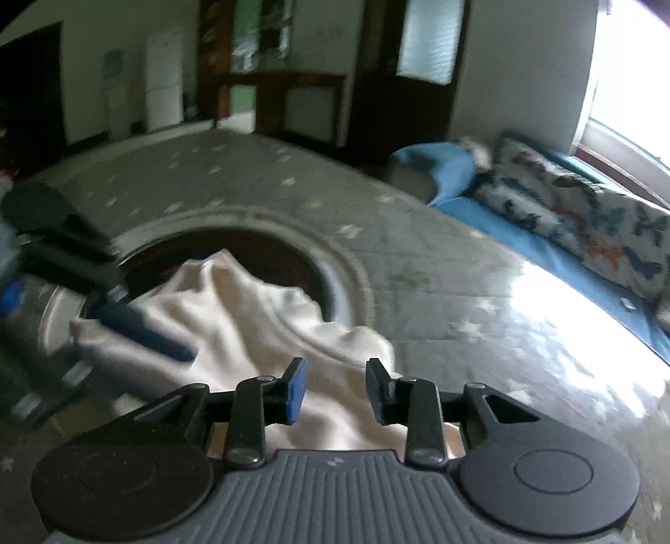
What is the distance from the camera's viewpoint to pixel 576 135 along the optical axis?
3.778 feet

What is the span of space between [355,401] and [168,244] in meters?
0.27

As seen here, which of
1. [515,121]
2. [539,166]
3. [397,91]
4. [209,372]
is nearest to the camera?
[209,372]

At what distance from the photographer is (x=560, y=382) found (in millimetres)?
214

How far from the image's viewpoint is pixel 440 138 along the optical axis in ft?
5.78

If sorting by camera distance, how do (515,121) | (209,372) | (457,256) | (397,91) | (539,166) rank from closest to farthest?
(209,372) < (457,256) < (539,166) < (515,121) < (397,91)

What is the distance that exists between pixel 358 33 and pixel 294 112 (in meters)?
0.97

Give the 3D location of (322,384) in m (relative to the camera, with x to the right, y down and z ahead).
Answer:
(-0.009, 0.054, 0.168)

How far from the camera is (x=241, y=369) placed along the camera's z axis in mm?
172

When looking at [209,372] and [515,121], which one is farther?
[515,121]

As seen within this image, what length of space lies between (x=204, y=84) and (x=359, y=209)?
4.33 m

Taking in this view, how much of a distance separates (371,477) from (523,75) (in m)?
2.00

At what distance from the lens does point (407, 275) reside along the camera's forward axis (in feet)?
1.00

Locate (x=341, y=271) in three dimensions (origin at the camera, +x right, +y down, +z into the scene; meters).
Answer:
(0.003, -0.017, 0.301)

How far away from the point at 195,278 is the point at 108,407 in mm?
128

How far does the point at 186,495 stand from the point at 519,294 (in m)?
0.35

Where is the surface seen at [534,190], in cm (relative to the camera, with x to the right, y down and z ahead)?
(97.0, -48.4, 122.2)

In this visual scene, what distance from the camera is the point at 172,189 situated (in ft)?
1.32

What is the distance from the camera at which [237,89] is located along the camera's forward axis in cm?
315.9

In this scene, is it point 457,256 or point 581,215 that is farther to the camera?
point 581,215

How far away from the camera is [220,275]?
9.49 inches

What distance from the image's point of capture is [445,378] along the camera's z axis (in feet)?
0.70

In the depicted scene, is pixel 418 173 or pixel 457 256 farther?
pixel 418 173
